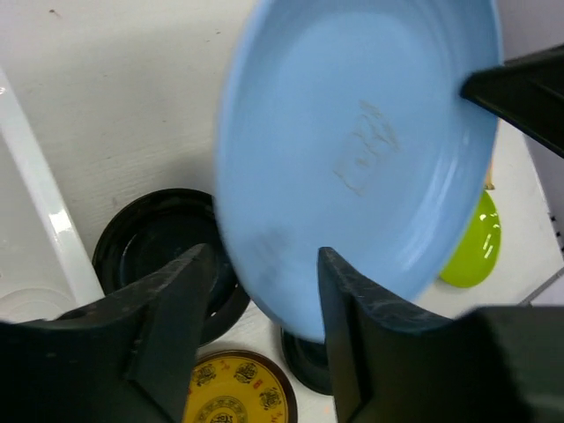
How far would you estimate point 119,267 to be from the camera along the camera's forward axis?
30.7cm

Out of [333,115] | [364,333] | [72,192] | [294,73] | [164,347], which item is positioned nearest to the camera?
[364,333]

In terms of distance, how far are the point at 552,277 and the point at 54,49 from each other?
755 mm

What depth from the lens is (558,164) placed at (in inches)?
22.97

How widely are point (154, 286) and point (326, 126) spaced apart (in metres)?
0.109

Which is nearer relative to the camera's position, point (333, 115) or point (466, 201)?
point (333, 115)

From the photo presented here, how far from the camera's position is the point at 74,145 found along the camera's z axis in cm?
30.9

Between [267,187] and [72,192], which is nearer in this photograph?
[267,187]

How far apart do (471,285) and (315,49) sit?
1.450ft

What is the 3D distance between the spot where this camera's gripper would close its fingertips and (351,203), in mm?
63

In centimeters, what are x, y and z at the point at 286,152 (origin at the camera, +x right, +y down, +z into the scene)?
(0.5, -2.7, 15.2)

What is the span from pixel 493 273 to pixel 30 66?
0.620 m

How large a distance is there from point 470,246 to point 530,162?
0.215m

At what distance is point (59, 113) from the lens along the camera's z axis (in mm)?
306

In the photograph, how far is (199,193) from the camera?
0.333 meters

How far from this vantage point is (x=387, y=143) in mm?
195

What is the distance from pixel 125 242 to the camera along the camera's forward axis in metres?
0.310

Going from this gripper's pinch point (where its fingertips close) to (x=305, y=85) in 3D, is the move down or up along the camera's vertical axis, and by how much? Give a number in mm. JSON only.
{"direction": "up", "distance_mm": 73}

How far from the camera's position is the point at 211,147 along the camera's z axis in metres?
0.358

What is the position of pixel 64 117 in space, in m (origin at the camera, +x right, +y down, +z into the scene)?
(-0.189, -0.087, 0.308)

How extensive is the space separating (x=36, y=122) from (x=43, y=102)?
0.019 meters

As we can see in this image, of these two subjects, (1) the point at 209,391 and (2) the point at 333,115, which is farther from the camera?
(1) the point at 209,391

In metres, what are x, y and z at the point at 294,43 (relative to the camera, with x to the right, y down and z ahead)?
(0.008, -0.069, 0.139)

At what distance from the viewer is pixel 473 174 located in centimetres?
22.8

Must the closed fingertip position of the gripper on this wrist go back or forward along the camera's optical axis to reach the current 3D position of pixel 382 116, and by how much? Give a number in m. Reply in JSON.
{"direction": "forward", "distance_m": 0.038}

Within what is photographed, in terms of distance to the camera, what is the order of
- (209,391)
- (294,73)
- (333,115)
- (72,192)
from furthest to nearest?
(209,391), (72,192), (333,115), (294,73)

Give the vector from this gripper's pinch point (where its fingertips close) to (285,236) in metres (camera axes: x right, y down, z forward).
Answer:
(0.010, -0.007, 0.009)
